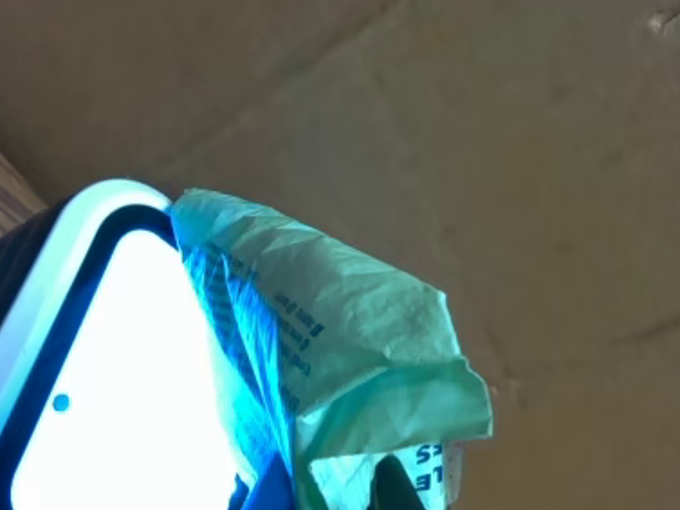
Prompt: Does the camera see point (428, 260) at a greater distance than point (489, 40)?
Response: Yep.

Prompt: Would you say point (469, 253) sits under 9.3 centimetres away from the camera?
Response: Nope.

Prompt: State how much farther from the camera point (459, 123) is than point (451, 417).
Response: Approx. 11.1 centimetres.

